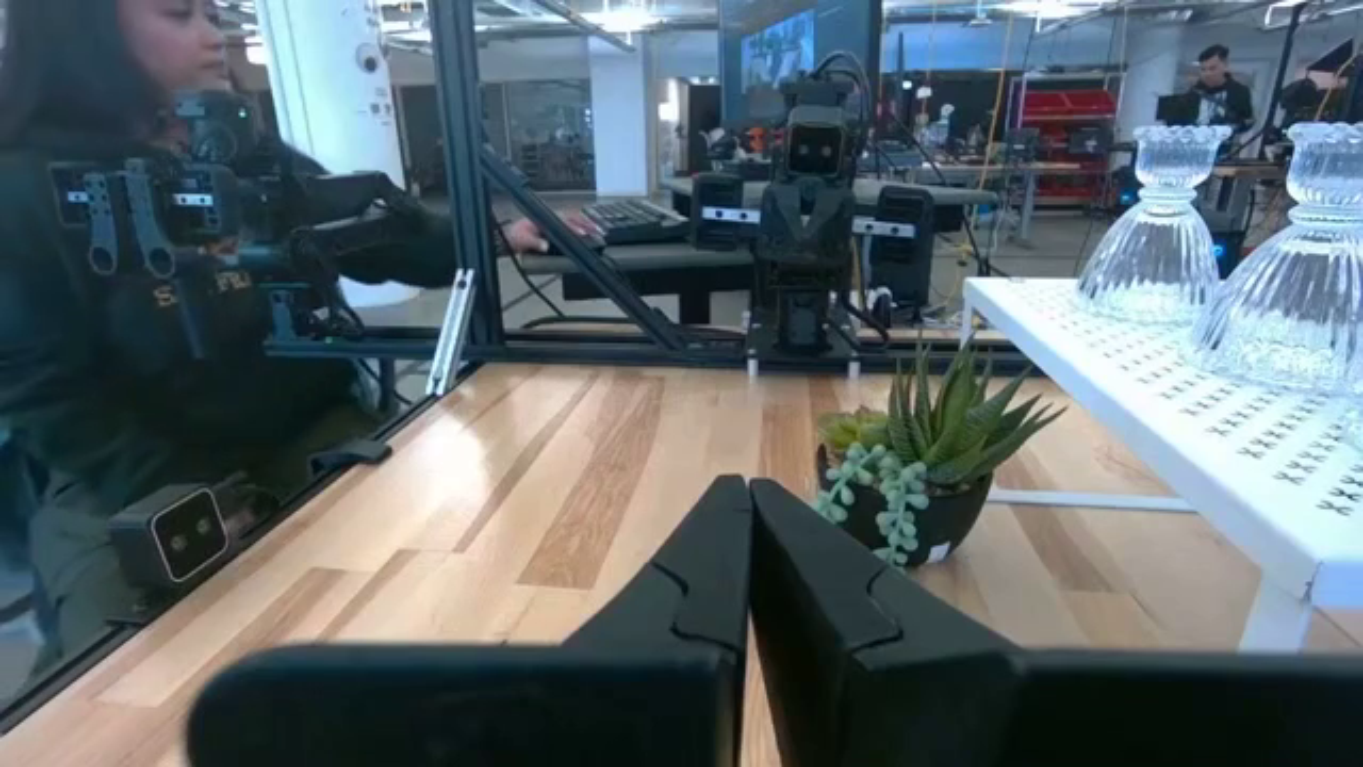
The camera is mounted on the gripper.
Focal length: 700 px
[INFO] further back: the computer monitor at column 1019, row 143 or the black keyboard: The computer monitor
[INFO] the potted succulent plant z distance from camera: 37.0 cm
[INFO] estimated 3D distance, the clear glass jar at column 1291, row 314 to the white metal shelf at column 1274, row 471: 10.4 cm
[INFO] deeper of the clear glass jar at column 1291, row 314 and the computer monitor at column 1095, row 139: The computer monitor
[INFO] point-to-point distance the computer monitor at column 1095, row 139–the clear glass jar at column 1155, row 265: 426.1 cm
